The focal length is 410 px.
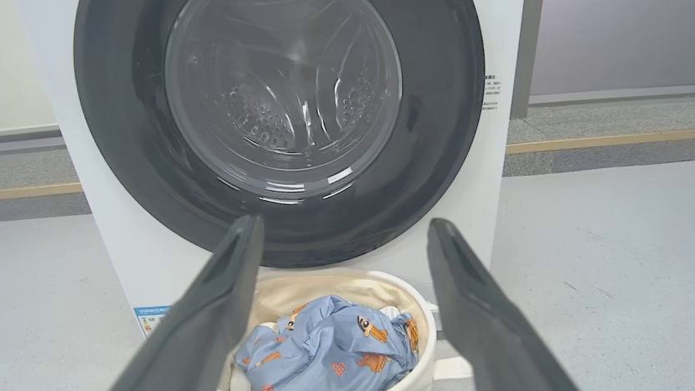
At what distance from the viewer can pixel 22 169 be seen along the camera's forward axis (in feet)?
4.25

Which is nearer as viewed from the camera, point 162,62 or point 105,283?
point 162,62

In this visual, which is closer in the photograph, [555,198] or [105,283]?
[105,283]

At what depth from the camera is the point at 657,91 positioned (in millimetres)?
1572

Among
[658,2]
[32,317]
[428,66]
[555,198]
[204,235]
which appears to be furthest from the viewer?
[658,2]

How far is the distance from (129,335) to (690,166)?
1680 millimetres

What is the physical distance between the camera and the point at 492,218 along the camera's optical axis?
0.63 meters

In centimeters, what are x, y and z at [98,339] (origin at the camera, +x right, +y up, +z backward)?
(-47.6, -27.7, -80.0)

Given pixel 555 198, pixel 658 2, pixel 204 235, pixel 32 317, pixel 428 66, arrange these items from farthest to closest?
1. pixel 658 2
2. pixel 555 198
3. pixel 32 317
4. pixel 204 235
5. pixel 428 66

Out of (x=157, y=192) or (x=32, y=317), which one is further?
(x=32, y=317)

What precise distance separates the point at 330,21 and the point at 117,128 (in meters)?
0.29

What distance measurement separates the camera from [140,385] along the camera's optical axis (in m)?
0.07

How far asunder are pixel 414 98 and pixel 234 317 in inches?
18.22

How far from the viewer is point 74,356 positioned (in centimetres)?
76.6

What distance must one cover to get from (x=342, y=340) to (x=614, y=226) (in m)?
0.87

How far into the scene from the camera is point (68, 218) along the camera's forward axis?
1252 millimetres

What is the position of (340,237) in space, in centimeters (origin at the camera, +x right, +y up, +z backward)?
(-1.0, -6.1, -58.2)

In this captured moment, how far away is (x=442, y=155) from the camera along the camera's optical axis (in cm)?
53.0

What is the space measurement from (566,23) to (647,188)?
655mm

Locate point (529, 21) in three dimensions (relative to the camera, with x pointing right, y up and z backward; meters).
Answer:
(0.606, 0.579, -1.335)

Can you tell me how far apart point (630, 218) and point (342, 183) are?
89.6 cm

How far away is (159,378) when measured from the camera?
0.07 m

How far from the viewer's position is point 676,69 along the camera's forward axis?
5.065 feet
